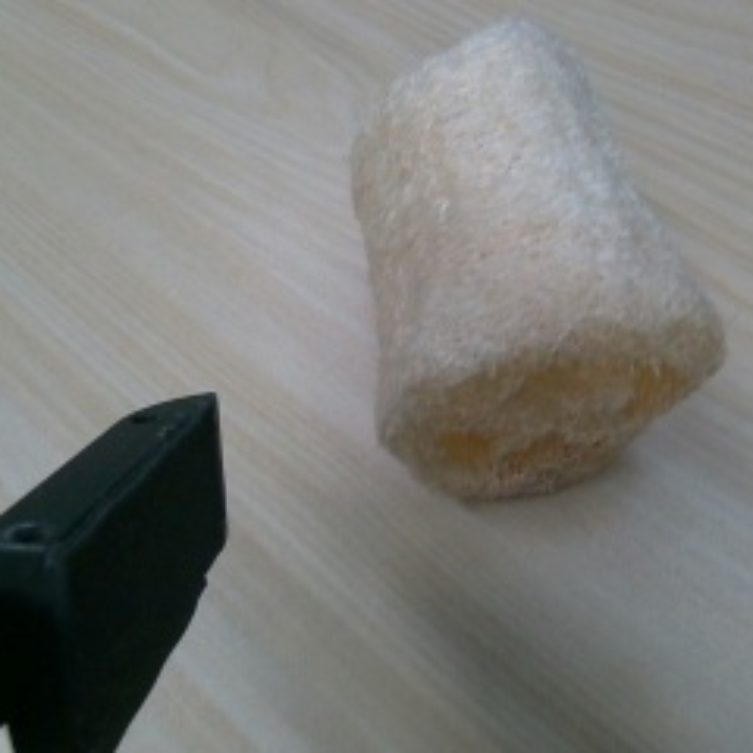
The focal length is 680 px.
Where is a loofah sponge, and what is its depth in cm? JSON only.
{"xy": [550, 327], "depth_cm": 10.5}
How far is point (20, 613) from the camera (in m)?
0.06
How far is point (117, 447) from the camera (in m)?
0.08
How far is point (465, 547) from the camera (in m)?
0.15
